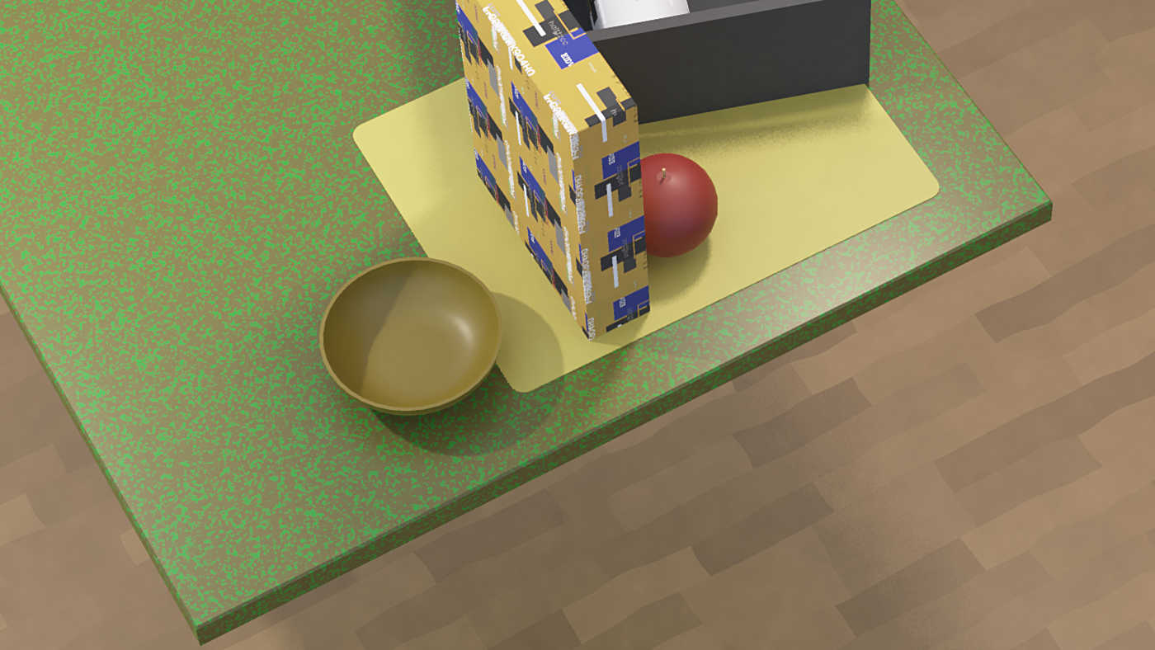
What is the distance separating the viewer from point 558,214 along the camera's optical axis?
277.5 centimetres

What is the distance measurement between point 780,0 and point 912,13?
1.067m

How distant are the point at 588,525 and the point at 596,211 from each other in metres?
0.919

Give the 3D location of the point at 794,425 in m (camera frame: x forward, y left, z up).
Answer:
(3.655, -0.219, -0.101)

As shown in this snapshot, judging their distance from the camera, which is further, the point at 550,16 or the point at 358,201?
the point at 358,201

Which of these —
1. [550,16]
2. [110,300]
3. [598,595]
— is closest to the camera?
[550,16]

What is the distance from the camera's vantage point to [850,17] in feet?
9.562

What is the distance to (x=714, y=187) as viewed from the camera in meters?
2.878

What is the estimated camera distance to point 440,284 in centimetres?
287.9

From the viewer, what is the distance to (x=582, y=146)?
265.6 cm

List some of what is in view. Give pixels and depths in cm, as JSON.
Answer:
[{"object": "bowl", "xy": [411, 336], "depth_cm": 287.2}]

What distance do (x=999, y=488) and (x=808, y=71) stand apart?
77.3 centimetres

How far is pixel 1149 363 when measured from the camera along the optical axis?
3673 mm

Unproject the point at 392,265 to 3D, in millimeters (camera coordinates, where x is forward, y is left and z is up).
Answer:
(2872, 146, 47)

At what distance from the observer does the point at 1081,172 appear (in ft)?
12.493

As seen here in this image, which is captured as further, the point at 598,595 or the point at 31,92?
the point at 598,595

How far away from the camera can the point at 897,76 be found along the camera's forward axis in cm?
299.5

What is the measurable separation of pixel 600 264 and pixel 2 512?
1070mm
